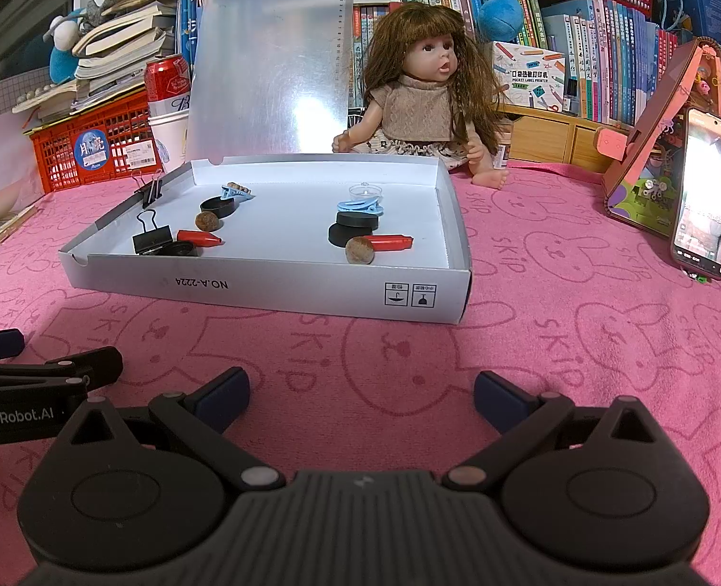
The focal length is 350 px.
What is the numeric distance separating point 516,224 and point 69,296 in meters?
0.390

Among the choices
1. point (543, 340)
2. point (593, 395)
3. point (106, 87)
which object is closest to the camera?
point (593, 395)

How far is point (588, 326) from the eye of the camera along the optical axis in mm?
187

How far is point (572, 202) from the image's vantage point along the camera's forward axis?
357 mm

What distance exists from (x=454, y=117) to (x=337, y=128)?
148mm

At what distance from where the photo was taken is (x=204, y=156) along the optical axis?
419mm

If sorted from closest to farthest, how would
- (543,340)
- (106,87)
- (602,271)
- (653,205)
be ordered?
(543,340) < (602,271) < (653,205) < (106,87)

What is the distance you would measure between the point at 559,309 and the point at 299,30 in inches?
18.33

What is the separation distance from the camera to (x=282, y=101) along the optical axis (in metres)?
0.415

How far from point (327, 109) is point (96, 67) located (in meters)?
0.418

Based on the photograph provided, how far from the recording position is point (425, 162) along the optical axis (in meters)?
0.352

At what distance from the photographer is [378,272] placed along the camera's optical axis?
0.580ft

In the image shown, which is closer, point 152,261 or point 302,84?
point 152,261

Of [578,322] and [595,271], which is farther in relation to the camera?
[595,271]

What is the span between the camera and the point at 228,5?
14.24 inches

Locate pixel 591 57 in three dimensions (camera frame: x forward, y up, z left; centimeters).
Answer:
(36.4, 35.7, -35.1)

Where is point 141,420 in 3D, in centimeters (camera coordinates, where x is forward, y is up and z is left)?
(7.4, -3.3, 5.6)

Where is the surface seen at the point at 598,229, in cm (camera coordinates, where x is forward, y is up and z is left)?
(30.1, 6.5, -24.4)

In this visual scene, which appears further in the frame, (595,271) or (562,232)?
(562,232)

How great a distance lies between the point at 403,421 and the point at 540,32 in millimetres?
594

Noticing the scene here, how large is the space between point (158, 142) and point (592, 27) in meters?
0.668

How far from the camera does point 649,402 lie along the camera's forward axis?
0.446 ft

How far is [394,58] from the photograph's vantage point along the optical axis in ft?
1.130
